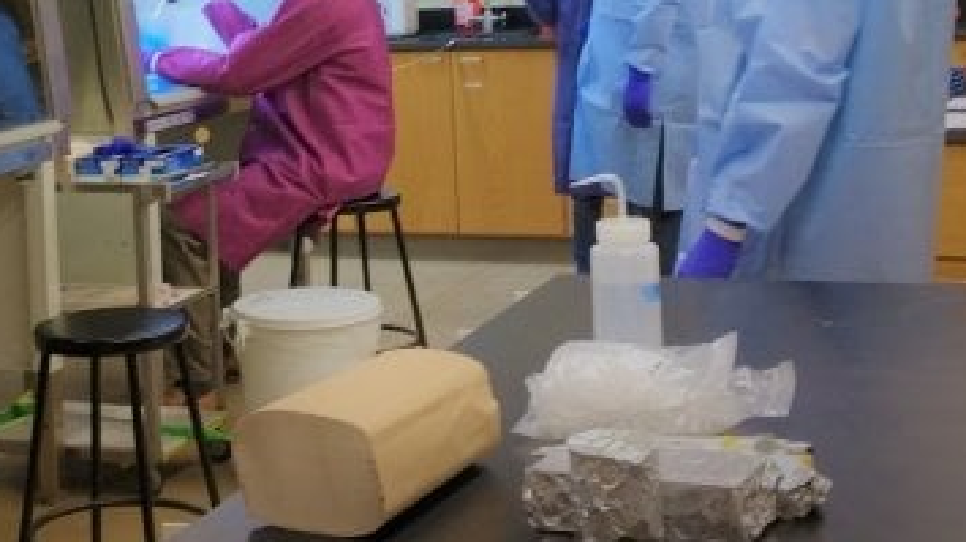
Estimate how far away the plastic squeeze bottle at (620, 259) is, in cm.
164.6
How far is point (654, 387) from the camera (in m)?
1.440
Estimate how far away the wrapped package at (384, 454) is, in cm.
124.4
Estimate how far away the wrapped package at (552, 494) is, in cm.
120.2
